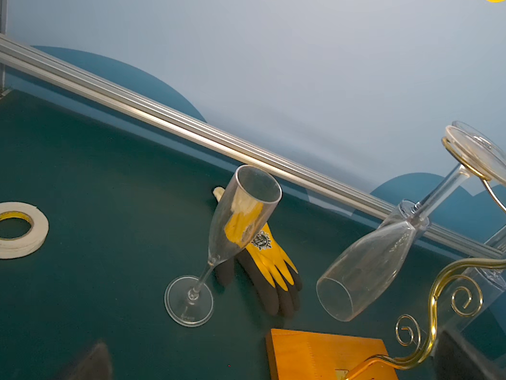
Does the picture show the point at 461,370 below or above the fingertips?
below
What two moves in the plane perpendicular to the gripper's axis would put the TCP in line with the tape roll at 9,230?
30.5 cm to the left, 14.7 cm down
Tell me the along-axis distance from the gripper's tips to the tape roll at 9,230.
approx. 25.4 cm
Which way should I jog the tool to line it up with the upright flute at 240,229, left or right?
left
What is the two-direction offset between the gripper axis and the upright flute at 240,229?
2.8 cm to the left, 12.2 cm down
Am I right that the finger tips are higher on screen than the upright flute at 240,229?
no
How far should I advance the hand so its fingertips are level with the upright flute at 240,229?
approx. 21.7 cm
